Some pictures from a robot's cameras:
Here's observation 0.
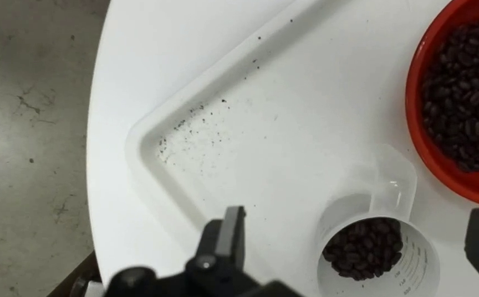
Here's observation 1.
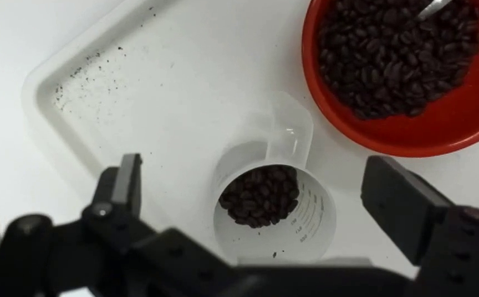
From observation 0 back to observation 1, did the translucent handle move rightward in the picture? no
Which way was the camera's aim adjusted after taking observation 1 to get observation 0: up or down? up
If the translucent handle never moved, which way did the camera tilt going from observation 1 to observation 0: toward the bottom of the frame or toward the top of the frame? toward the top of the frame
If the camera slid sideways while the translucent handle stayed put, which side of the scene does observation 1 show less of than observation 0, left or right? left
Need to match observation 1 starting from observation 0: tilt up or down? down
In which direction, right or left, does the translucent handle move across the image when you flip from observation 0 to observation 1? left
